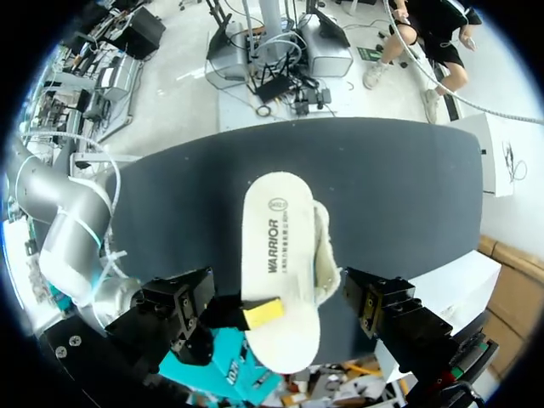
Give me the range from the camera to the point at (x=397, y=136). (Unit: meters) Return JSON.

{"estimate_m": 0.293}

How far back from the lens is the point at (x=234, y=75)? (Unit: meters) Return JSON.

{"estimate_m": 0.771}

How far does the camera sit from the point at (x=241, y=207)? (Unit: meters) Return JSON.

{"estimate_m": 0.336}

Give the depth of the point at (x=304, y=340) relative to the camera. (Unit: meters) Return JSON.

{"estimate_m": 0.160}

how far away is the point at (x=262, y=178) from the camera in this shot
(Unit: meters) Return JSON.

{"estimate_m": 0.160}

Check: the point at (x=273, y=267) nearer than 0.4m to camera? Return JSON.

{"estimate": true}

